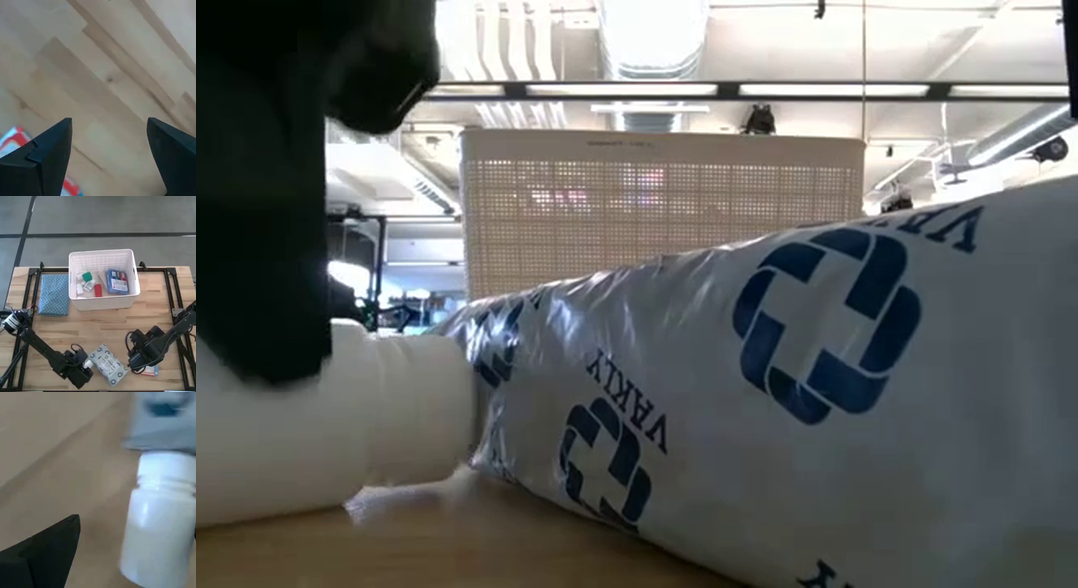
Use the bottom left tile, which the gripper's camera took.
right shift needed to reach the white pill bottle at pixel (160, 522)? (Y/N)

Y

